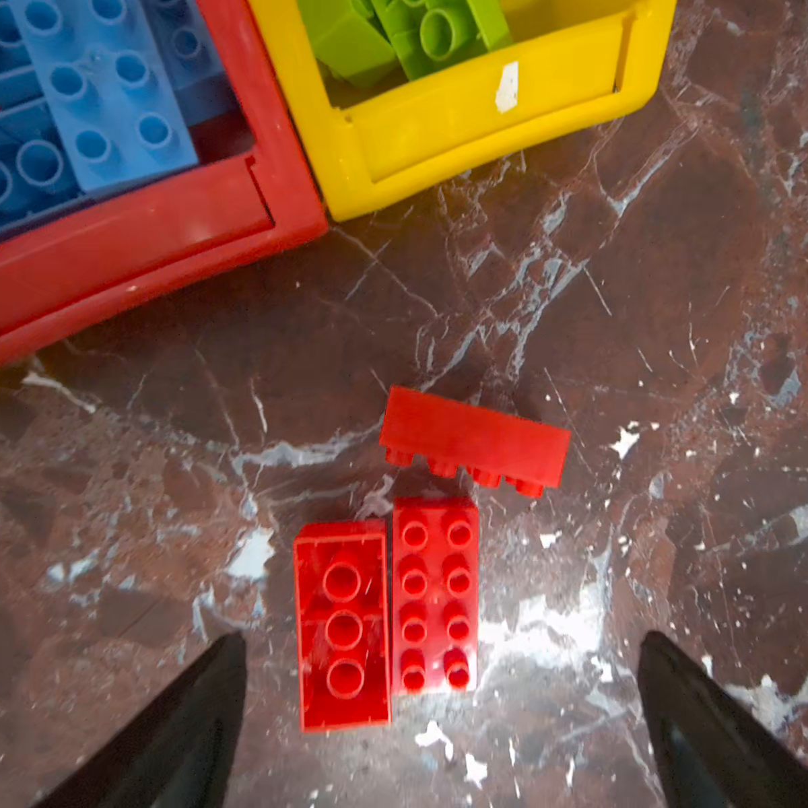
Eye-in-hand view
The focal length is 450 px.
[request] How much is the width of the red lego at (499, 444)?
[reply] In reality, the red lego at (499, 444) is 1.9 cm wide.
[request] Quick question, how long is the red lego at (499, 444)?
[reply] The true length of the red lego at (499, 444), not its pixel size, is 6.3 cm.
